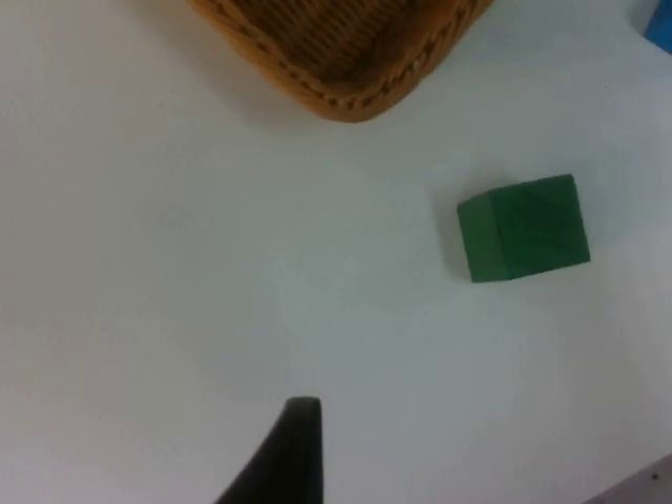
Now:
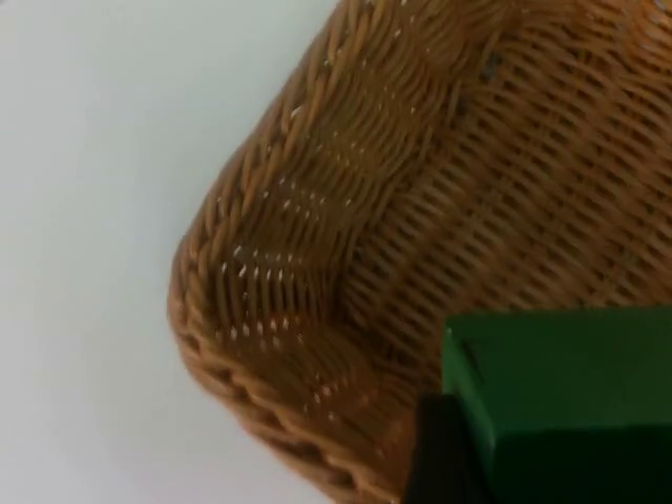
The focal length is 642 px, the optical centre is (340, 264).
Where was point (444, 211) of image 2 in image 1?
out of view
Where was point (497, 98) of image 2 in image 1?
out of view
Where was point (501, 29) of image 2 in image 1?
out of view
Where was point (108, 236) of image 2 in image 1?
out of view
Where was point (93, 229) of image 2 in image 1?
out of view
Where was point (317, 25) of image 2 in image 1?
out of view
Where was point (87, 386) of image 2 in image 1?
out of view
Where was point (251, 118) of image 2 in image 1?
out of view
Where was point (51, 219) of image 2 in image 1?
out of view
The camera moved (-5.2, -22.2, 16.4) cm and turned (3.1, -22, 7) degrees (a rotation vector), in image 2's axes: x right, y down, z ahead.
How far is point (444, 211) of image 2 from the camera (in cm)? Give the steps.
Match in image 1: out of view, so can't triangulate
Depth by eye ≈ 23.3 cm
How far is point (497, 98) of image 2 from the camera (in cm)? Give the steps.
Match in image 1: out of view, so can't triangulate
Depth by eye ≈ 23.4 cm
